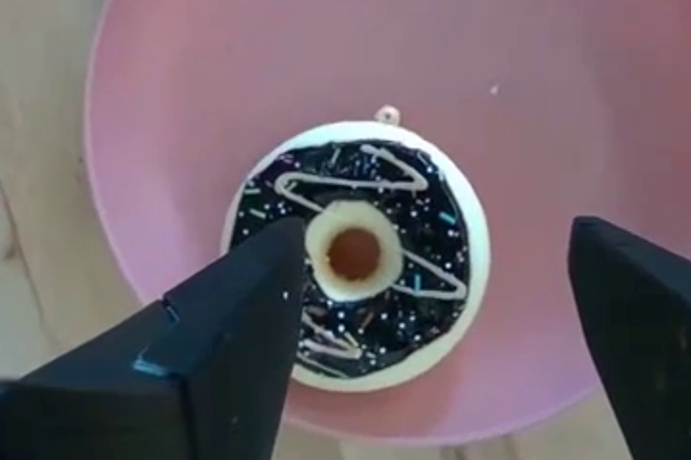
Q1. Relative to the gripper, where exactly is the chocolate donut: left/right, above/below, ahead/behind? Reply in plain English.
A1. From the current fingertip position, the chocolate donut is reached by moving 2.0 centimetres to the left, 4.6 centimetres down and 7.4 centimetres forward.

